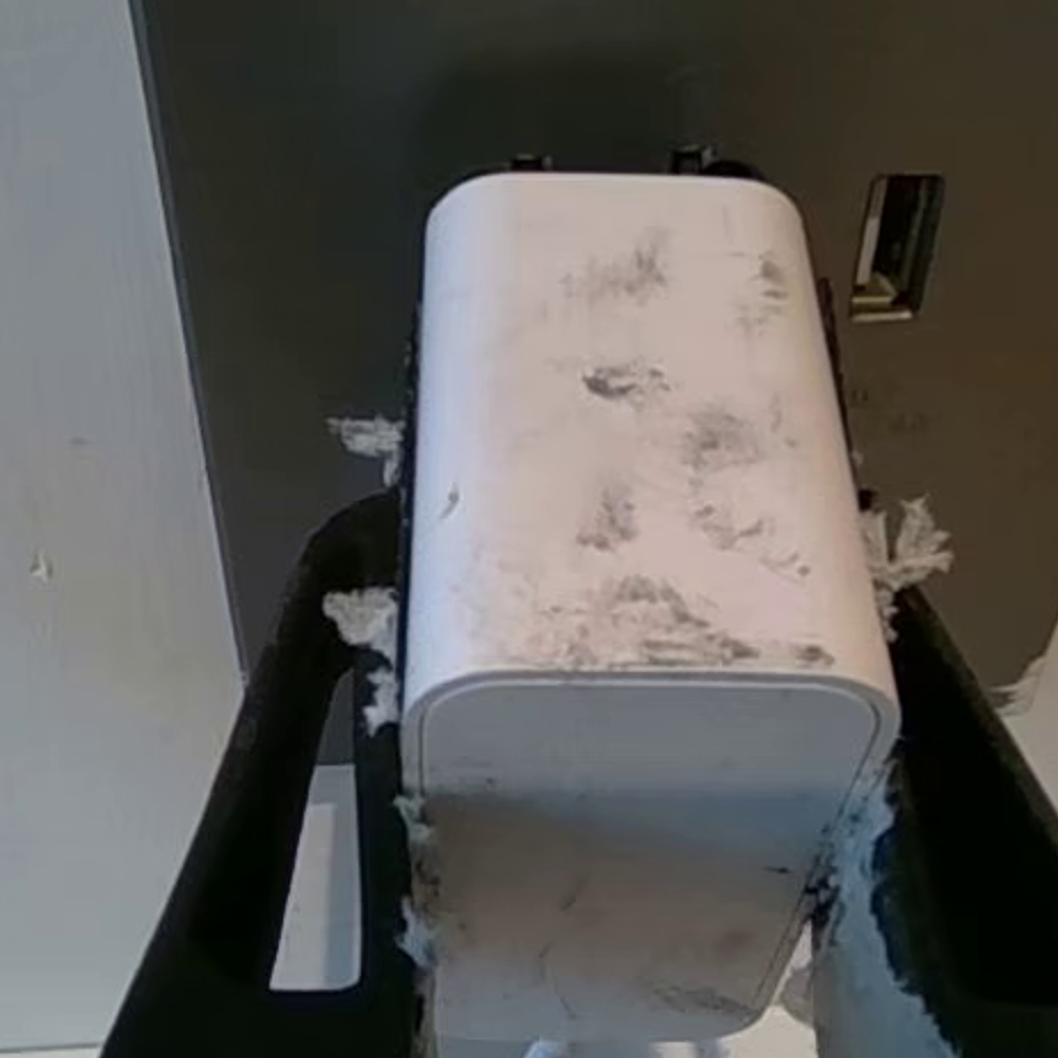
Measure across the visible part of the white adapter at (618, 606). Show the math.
Real size ≈ 2.8 cm
Endpoints: (411, 604), (879, 610)
Size in pixels = √((879 − 411)² + (610 − 604)²) = 468 px
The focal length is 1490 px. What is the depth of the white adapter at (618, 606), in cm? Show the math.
Distance from the camera = focal length × real size ÷ size in pixels = 1490 × 2.8 ÷ 468 = 8.9 cm
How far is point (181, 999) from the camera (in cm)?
7.9
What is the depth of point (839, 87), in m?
0.108
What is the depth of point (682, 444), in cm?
9.4
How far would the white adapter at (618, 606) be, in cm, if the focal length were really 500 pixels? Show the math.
Distance from the camera = focal length × real size ÷ size in pixels = 500 × 2.8 ÷ 468 = 3.0 cm
